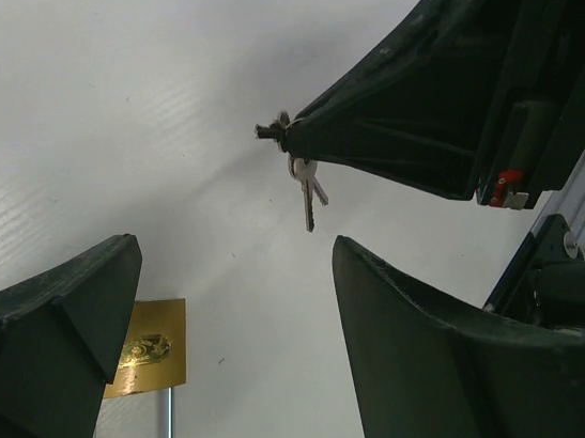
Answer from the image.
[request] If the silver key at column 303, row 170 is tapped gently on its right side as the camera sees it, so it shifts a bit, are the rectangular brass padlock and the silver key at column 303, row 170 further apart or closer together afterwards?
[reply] closer together
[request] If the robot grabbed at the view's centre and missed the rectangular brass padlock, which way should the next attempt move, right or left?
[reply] left
